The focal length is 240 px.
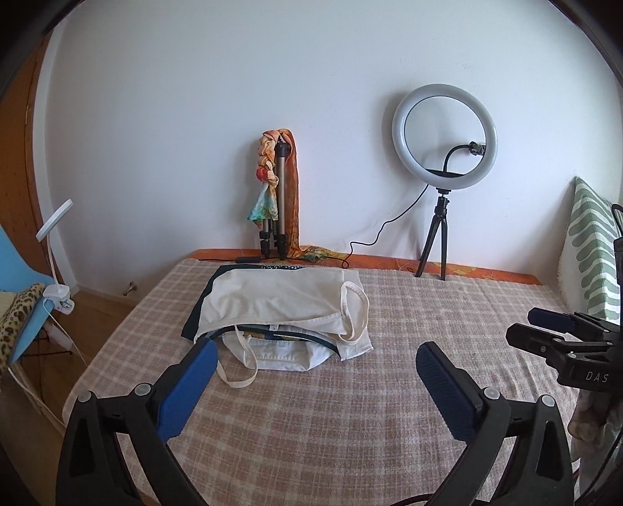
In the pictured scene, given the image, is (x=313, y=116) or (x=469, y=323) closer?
(x=469, y=323)

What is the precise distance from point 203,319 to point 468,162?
0.65 m

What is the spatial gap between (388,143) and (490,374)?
0.54 m

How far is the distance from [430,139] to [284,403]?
0.62m

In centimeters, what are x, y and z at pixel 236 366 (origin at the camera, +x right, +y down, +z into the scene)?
(-12.1, 15.1, 33.9)

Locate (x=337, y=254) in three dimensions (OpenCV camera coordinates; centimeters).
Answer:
(6.4, -4.0, 65.8)

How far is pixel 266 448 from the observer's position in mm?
227

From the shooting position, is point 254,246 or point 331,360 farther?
point 254,246

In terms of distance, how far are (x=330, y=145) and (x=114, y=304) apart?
1265 mm

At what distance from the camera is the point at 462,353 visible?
348 mm

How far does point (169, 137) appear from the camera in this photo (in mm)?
534

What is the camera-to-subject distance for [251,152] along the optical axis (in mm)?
550

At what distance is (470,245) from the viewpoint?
58.9cm

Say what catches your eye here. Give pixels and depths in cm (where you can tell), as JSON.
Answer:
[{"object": "striped pillow", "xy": [592, 249]}, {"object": "small tripod", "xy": [442, 211], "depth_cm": 49.9}, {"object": "checked bedcover", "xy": [351, 409], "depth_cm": 28.0}, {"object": "dark garment", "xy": [195, 315]}]

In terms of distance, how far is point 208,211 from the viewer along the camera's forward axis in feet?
2.15

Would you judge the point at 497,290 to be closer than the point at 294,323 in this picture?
No

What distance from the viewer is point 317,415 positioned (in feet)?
0.89

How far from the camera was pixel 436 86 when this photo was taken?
13.90 inches
